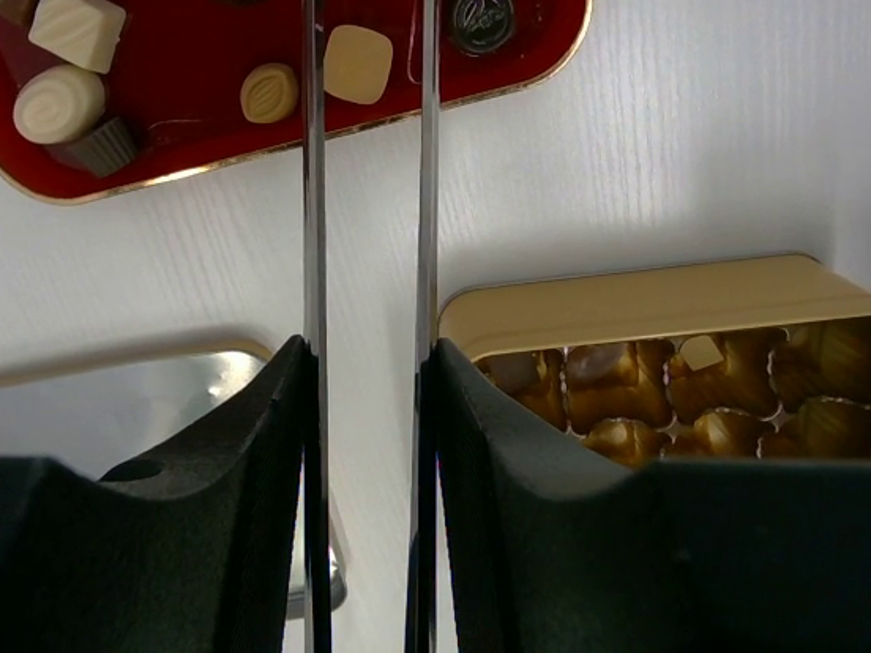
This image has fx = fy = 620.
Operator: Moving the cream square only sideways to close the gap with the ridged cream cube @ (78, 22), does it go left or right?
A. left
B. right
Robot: A. left
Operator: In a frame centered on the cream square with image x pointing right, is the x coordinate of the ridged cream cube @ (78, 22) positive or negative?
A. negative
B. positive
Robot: A. negative
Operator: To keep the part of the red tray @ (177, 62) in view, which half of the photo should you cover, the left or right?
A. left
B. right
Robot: B. right
